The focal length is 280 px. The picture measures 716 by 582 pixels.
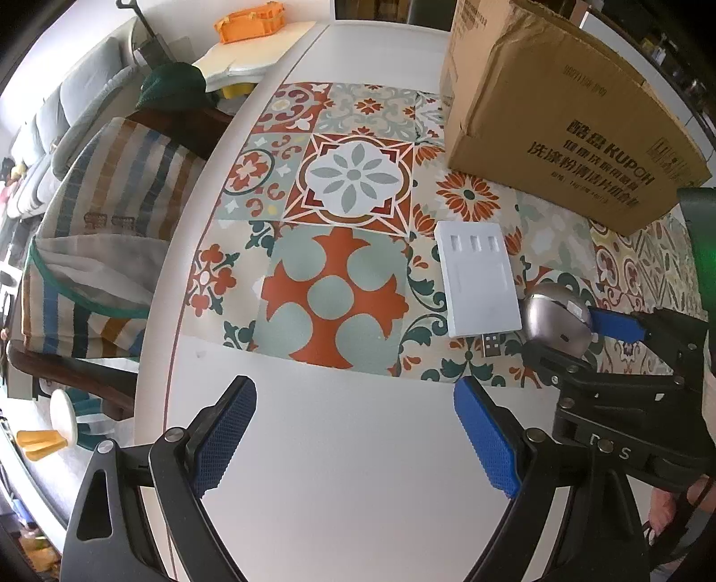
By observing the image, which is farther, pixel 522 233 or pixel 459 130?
pixel 522 233

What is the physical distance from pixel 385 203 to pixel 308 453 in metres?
0.174

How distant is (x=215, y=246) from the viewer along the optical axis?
0.590 ft

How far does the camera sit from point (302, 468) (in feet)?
0.475

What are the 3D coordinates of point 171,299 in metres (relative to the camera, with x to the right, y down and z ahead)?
(-0.134, -0.003, 0.168)

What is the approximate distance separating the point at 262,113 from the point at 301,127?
0.057 m

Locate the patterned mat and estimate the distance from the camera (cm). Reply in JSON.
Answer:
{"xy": [340, 251], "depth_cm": 17.7}

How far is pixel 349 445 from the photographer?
14.9 cm

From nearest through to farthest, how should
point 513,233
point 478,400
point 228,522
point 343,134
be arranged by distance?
point 478,400
point 228,522
point 513,233
point 343,134

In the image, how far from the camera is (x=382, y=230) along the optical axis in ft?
0.598

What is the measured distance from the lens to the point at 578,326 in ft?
0.442

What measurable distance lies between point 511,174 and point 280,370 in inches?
8.72

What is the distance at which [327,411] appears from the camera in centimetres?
15.4

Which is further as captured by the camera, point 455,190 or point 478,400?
point 455,190

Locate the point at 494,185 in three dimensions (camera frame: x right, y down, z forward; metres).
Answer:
(0.116, -0.099, 0.193)

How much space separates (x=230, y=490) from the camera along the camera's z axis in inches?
5.47

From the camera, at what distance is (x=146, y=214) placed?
8.78 inches

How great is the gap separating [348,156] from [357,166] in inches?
0.53

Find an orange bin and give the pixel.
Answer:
[251,20]

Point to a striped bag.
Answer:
(102, 233)
